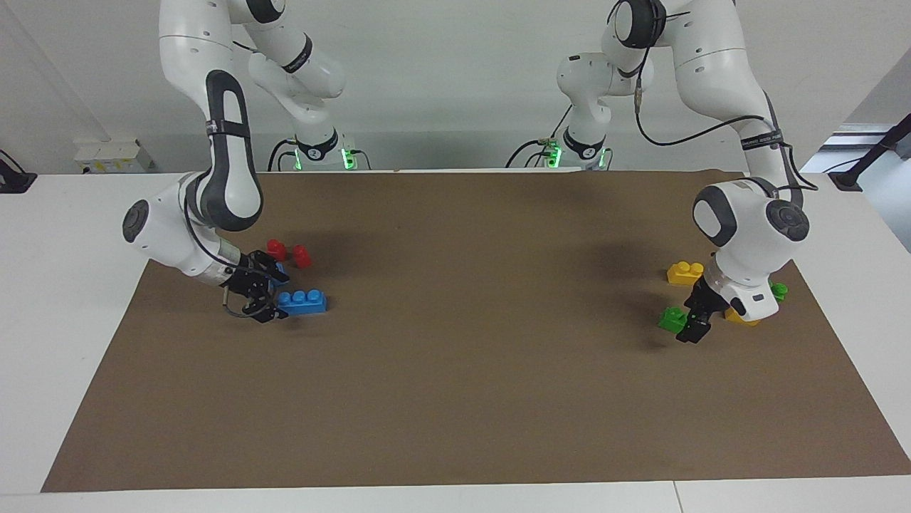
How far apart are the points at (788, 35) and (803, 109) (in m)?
0.44
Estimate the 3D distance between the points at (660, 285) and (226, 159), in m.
0.94
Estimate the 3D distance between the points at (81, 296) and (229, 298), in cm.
33.2
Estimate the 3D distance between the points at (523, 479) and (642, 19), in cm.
86.0
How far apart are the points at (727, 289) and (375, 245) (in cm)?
75.4
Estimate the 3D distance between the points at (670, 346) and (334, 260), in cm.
79.0
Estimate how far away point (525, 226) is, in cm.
113.7
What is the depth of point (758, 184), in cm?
74.4
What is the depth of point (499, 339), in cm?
94.8
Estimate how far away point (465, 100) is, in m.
1.78
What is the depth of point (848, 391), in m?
0.90
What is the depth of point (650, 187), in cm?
121.8
